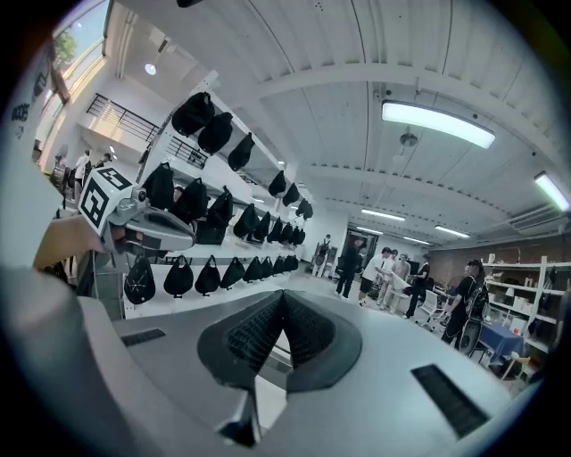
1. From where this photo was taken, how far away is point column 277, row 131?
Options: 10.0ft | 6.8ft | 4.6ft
6.8ft
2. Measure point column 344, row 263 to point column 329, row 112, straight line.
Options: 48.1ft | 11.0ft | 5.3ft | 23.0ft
11.0ft
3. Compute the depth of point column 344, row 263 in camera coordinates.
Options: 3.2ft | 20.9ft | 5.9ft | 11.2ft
11.2ft
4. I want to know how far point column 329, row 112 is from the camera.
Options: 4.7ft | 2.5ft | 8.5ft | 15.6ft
4.7ft
